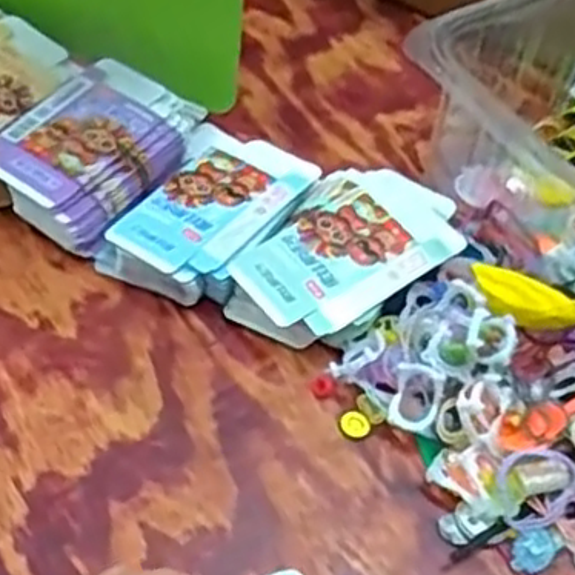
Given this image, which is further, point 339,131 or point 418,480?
point 339,131

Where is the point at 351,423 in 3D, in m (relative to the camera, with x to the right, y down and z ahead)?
(0.041, 0.089, 0.597)

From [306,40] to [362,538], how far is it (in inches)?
18.90

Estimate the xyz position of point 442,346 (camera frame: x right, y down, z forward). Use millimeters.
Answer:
(96, 38, 586)

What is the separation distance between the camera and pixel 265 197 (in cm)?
66.7

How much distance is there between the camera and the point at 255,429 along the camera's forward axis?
23.09 inches

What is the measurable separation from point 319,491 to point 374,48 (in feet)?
1.49

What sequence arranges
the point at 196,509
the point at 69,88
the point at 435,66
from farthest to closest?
the point at 69,88 > the point at 435,66 > the point at 196,509

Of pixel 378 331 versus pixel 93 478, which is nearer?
pixel 93 478

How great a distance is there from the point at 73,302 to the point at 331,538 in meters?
0.24

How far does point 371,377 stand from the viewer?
61.4cm

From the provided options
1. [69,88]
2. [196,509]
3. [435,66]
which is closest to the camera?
[196,509]

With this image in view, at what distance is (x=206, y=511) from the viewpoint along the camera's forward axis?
548 millimetres

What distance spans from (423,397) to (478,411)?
0.04 meters

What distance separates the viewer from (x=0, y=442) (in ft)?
1.84

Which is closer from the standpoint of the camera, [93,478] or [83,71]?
[93,478]

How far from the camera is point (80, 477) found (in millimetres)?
554

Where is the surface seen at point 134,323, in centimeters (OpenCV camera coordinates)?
(-10.6, 2.5, 62.7)

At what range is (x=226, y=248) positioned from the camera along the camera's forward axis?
633mm

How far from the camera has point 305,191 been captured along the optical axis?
67.2 centimetres

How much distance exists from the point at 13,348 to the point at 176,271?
0.12m

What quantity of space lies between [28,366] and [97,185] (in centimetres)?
14.0

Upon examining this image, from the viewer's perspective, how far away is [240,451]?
1.880ft
